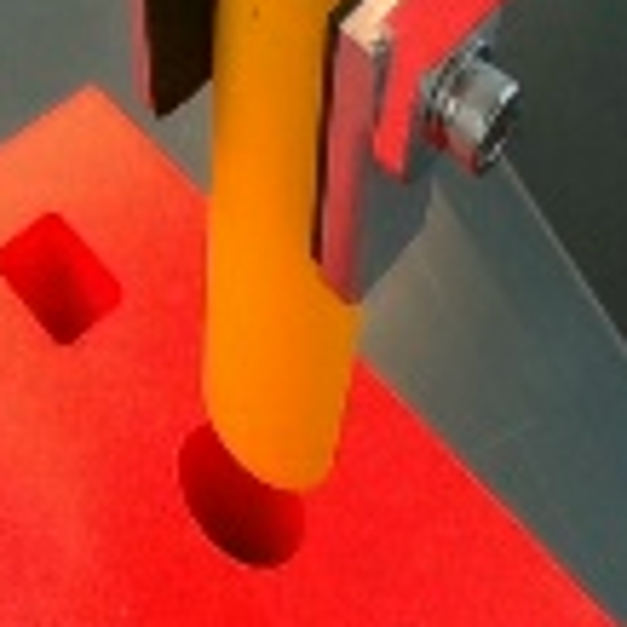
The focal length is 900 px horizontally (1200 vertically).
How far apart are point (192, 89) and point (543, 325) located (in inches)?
8.49

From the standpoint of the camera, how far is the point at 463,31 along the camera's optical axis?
10.7 cm

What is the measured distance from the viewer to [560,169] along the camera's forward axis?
14.04 inches

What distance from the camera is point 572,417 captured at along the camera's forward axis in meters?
0.320

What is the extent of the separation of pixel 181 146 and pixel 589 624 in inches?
8.35

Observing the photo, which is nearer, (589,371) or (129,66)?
(589,371)

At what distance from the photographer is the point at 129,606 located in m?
0.212

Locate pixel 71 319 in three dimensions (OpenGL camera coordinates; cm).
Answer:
(-8.0, -0.1, -29.2)

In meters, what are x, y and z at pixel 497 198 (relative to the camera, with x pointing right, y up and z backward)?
(0.073, 0.035, -0.368)

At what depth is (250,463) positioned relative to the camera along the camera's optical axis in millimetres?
190

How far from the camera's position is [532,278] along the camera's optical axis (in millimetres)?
349

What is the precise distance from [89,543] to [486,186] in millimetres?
213

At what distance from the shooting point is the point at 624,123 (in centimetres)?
33.2

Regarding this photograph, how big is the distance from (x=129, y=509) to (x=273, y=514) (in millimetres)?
44

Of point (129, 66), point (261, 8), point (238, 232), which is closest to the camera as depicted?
point (261, 8)

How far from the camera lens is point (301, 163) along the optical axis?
0.142m

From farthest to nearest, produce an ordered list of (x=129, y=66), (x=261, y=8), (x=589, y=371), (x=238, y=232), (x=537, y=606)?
(x=129, y=66)
(x=589, y=371)
(x=537, y=606)
(x=238, y=232)
(x=261, y=8)

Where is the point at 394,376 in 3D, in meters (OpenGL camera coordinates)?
(0.028, -0.017, -0.318)

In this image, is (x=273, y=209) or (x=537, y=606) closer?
(x=273, y=209)

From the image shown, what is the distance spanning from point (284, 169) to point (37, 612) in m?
0.114

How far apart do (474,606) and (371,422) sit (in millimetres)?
46

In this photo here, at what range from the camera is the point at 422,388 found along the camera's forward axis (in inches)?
12.50
